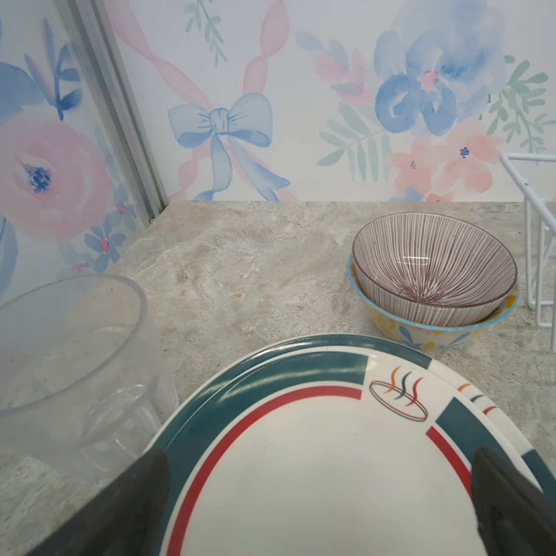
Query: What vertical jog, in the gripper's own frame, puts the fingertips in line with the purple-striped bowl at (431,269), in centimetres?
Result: down by 2.5 centimeters
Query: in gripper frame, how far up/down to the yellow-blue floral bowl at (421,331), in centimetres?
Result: down by 2.6 centimeters
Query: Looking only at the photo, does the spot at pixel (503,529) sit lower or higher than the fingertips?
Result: lower
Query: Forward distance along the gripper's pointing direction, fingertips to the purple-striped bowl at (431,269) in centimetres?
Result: 19.2 centimeters
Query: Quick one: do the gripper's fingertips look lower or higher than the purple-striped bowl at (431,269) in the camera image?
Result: lower
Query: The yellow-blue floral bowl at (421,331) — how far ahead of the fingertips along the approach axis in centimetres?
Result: 10.3 centimeters
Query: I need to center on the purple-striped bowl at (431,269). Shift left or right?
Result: right
